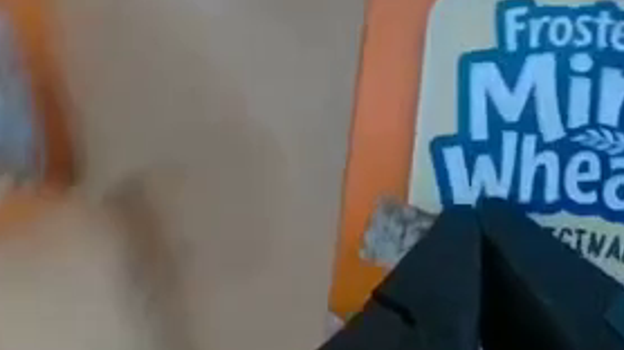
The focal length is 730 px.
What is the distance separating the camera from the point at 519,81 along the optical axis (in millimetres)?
104

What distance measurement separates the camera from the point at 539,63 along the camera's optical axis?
0.10 m

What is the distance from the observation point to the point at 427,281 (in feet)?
0.25

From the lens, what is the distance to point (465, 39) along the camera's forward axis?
108 millimetres

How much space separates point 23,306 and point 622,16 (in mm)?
154

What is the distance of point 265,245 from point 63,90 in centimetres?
6.7

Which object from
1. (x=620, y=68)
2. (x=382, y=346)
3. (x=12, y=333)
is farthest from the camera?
(x=12, y=333)

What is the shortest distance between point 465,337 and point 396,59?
0.06 meters

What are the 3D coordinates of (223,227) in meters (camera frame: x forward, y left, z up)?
(0.171, 0.019, -0.011)

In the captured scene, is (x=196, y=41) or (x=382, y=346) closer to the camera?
(x=382, y=346)

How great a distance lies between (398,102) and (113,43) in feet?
0.32

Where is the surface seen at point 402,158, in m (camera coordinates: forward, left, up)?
(0.111, -0.014, 0.003)

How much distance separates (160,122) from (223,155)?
0.02m

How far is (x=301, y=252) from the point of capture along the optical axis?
0.16 m

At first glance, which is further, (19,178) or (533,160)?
(19,178)

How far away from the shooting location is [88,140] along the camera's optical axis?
185mm

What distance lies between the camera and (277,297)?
165mm

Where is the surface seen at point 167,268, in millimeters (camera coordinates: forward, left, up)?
(175, 32, -21)

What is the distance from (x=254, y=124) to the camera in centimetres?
16.9

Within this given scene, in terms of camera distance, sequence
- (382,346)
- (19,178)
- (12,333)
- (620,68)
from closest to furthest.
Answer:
(382,346) → (620,68) → (19,178) → (12,333)

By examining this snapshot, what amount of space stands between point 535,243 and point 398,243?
0.03 metres

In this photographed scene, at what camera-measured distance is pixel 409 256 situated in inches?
3.31

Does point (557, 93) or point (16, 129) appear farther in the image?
point (16, 129)
